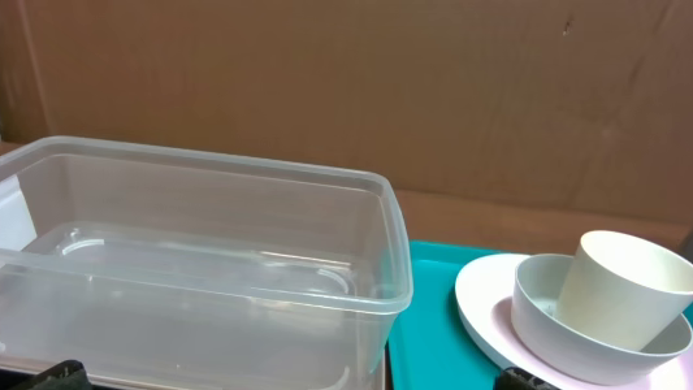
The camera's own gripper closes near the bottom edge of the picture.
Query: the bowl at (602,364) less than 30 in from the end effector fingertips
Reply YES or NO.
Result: YES
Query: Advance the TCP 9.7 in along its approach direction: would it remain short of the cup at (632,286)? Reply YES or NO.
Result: NO
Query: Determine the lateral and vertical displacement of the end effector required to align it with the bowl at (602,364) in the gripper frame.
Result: right 8.5 in / down 5.5 in
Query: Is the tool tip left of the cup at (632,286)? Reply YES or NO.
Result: YES
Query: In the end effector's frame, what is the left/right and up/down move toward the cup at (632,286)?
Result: right 8.8 in / down 3.2 in
